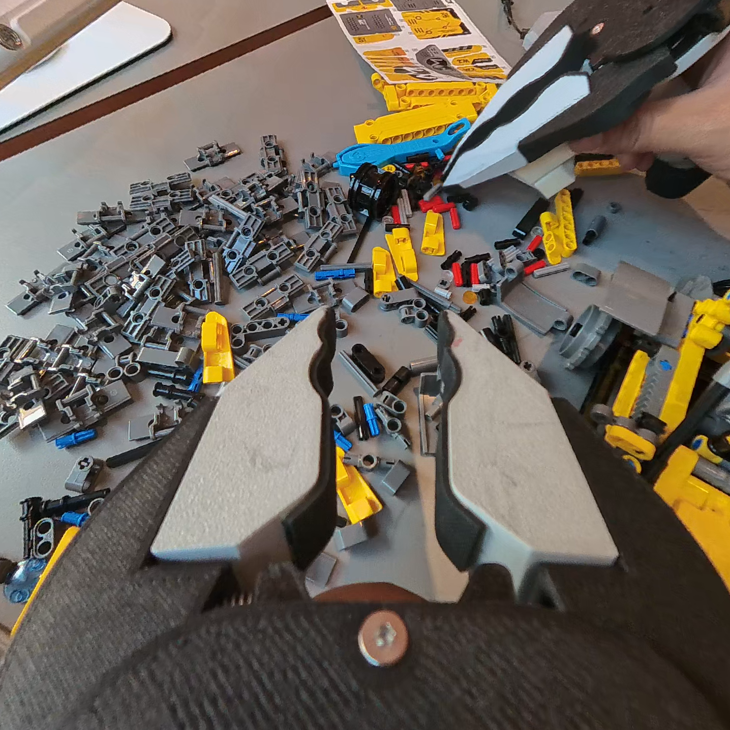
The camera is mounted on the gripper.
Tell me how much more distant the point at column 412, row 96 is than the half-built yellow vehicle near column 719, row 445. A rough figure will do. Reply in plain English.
The point at column 412, row 96 sits 17cm further back.
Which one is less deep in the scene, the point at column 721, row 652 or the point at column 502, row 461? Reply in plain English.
Closer: the point at column 721, row 652
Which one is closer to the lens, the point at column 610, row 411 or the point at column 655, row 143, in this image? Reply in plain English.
Should be the point at column 610, row 411.
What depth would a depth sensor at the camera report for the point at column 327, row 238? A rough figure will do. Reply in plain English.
The point at column 327, row 238 sits about 25cm away.
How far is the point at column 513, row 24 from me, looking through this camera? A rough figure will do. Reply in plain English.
Depth: 37cm.
